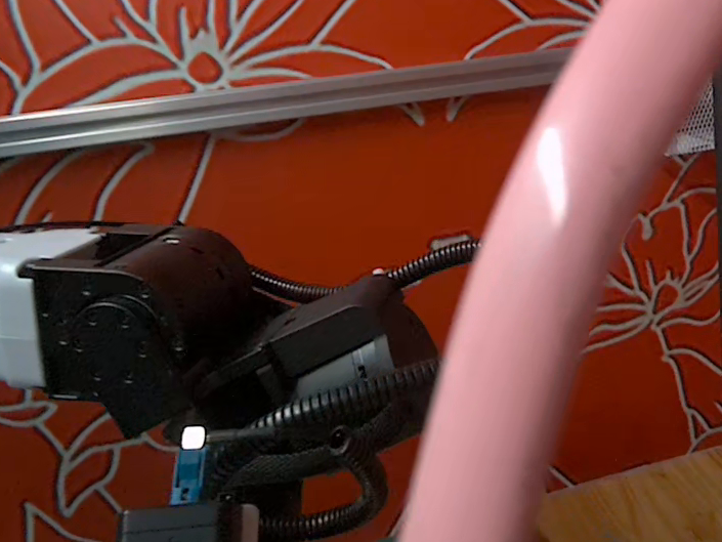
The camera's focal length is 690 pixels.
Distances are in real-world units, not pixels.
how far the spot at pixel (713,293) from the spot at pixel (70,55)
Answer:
Roughly 27.3 inches.
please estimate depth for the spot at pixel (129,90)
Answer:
Roughly 26.5 inches.
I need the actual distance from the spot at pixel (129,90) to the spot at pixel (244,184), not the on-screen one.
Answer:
Roughly 4.8 inches.
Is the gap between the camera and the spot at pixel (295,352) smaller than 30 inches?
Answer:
Yes.
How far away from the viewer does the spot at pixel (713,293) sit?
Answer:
Roughly 29.5 inches.
